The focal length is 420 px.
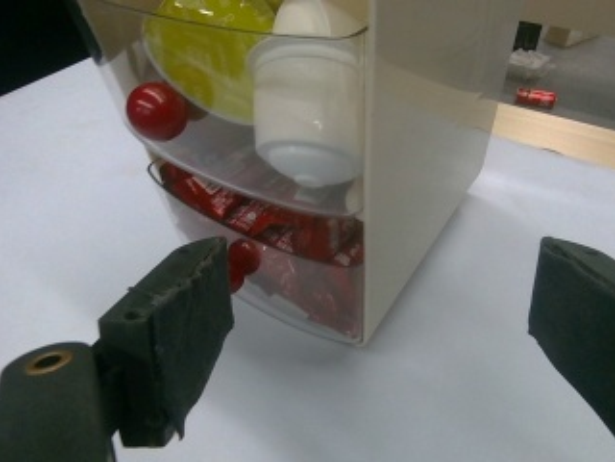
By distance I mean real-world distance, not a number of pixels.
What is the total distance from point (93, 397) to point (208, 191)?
15.6 cm

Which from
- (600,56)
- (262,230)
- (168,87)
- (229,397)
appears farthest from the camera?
(600,56)

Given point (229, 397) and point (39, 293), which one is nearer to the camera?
point (229, 397)

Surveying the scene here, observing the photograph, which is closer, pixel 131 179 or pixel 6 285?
pixel 6 285

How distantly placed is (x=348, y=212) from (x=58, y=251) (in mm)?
237

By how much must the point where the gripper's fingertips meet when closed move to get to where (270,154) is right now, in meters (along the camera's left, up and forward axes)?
(0.029, 0.030, 0.018)

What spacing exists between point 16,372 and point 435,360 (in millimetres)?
188

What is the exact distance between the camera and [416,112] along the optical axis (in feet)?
0.450

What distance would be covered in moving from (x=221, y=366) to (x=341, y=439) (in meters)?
0.072

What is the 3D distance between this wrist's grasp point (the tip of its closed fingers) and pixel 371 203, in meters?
0.028

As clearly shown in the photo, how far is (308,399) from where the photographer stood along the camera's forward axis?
0.204 metres

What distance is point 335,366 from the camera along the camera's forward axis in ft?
0.703

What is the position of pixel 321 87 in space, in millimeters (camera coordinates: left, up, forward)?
(-4, 40, 116)

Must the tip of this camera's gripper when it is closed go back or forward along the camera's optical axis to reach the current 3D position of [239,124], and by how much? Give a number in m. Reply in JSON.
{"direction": "forward", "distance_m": 0.026}

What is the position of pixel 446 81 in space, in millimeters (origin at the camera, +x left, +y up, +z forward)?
(-52, 55, 151)

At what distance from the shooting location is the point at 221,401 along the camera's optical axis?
0.208 meters

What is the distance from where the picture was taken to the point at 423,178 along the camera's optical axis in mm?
173

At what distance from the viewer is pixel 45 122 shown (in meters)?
0.411

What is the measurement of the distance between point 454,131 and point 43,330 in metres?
0.246

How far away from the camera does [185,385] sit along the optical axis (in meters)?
0.073

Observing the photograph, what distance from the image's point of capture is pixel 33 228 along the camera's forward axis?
1.015 ft

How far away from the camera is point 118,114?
410 mm

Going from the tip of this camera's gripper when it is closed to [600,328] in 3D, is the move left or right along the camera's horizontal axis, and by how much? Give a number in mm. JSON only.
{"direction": "right", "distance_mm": 35}

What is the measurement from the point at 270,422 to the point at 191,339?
141 mm

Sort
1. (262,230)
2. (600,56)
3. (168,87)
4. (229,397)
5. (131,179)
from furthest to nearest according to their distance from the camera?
(600,56)
(131,179)
(229,397)
(262,230)
(168,87)

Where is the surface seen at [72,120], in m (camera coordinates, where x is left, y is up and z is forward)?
(0.220, 0.104, 0.409)

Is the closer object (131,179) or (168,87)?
(168,87)
